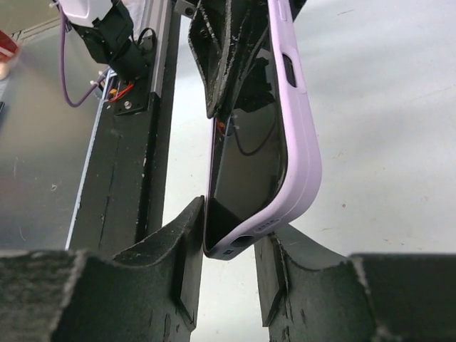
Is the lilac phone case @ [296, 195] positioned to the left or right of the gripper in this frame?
Right, judging by the image.
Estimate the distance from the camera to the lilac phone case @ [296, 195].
About 8.0 centimeters from the camera.
